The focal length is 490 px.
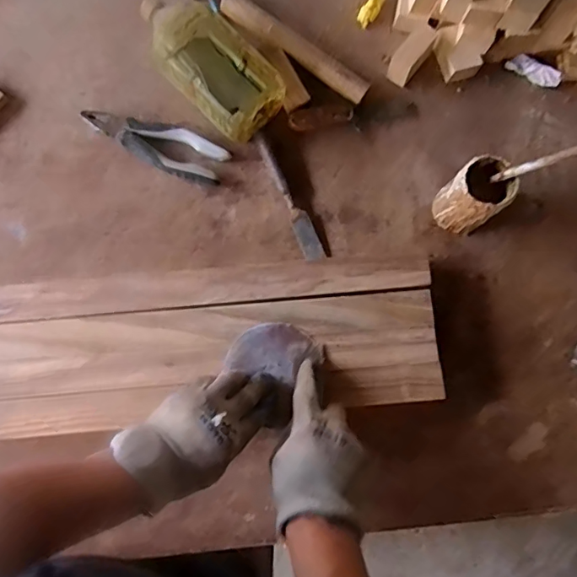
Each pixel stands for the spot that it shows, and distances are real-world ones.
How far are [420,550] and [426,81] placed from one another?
1121mm

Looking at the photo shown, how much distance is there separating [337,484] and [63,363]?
331 mm

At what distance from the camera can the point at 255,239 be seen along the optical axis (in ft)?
2.06

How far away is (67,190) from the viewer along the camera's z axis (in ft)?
2.03

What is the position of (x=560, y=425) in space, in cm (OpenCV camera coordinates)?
(32.6, 16.6, 61.2)

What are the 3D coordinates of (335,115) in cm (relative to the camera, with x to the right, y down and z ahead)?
(5.9, -22.3, 65.1)

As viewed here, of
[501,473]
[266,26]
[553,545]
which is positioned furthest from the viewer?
[553,545]

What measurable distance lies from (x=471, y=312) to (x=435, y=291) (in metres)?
0.05

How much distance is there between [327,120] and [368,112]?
0.06 metres

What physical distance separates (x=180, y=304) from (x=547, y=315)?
0.45m

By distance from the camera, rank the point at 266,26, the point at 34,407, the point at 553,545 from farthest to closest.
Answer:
the point at 553,545, the point at 266,26, the point at 34,407

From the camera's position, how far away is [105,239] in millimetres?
614

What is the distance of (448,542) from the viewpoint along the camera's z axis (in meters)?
1.27

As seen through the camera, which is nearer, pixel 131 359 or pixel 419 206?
pixel 131 359

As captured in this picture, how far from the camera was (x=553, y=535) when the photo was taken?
1.31 metres

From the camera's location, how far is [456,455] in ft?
1.92

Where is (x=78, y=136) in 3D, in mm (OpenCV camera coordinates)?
(-275, -199, 631)

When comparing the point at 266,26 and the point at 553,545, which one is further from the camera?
the point at 553,545

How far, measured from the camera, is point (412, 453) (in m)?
0.58

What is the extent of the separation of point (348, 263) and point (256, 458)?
25.6cm

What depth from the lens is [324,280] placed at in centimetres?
58.6

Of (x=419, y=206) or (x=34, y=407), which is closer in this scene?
(x=34, y=407)

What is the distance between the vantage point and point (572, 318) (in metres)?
0.64
